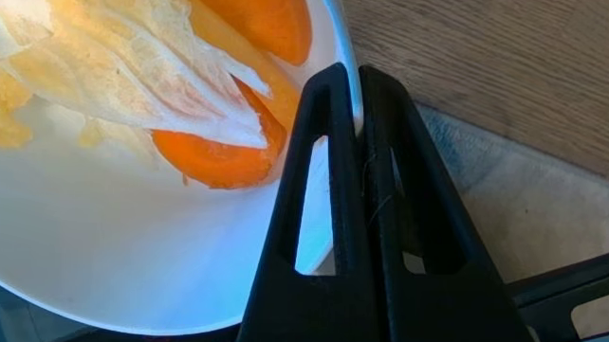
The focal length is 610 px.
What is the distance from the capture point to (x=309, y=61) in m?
0.14

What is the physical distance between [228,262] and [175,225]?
0.02 m

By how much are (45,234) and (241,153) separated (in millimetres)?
54

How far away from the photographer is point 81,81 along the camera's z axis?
14.6 centimetres

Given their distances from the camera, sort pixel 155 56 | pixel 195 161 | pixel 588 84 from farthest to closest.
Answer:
pixel 588 84, pixel 195 161, pixel 155 56

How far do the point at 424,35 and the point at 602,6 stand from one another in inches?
8.08

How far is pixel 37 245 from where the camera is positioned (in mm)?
156

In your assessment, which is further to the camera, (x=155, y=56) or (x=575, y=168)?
(x=575, y=168)

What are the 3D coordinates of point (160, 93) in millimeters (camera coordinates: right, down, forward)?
(-34, -19, 144)

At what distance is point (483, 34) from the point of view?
0.70m

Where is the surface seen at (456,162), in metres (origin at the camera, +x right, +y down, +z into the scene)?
(0.194, -0.012, 0.782)

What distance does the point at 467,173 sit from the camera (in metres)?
0.79

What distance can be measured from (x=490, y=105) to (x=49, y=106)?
0.66 m

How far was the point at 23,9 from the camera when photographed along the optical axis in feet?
0.49

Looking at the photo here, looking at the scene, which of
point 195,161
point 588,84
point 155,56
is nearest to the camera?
point 155,56

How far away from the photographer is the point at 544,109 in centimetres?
74.4

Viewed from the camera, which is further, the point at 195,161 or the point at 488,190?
the point at 488,190

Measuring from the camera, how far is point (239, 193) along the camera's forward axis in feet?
0.55

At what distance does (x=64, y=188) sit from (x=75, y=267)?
2.3 centimetres

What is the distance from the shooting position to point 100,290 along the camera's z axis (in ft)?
0.50

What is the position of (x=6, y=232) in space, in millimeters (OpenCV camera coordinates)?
(-74, 15, 154)

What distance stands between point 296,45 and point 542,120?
0.68m

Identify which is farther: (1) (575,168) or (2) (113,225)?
(1) (575,168)
